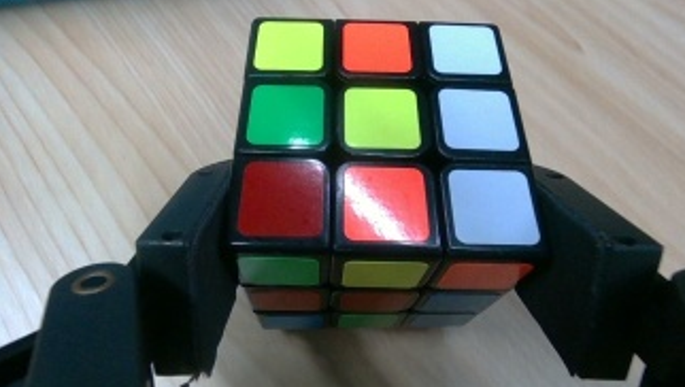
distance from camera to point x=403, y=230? approx. 6.9 cm
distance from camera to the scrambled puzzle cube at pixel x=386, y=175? approx. 7.3 cm
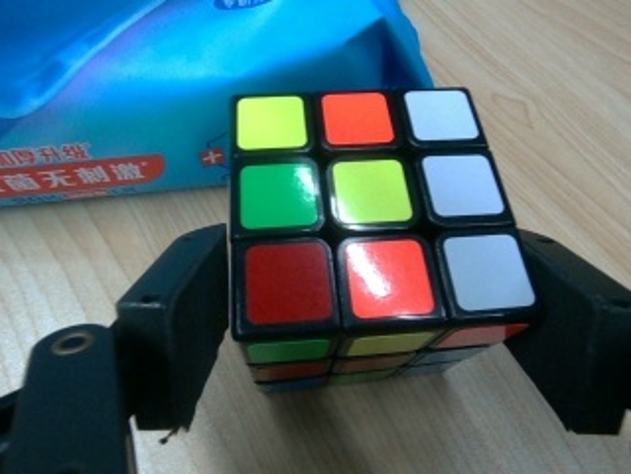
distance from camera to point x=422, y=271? approx. 6.9 cm
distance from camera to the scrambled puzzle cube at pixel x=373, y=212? approx. 7.4 cm
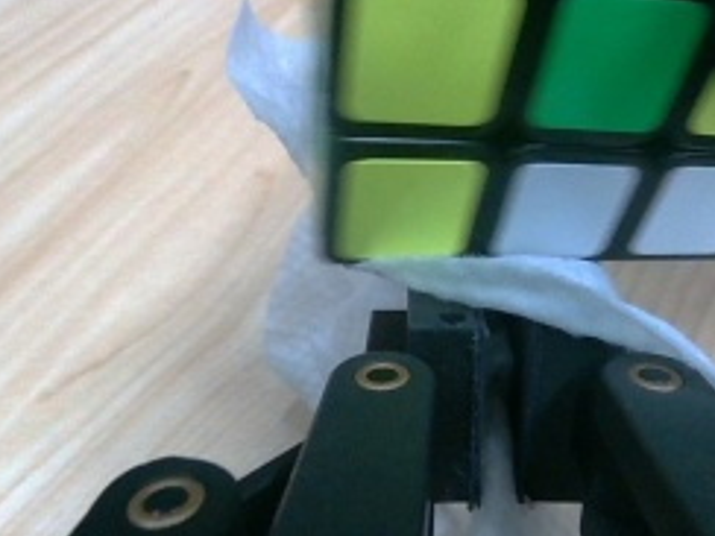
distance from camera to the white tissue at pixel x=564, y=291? approx. 8.9 cm
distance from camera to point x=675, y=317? approx. 18.0 cm
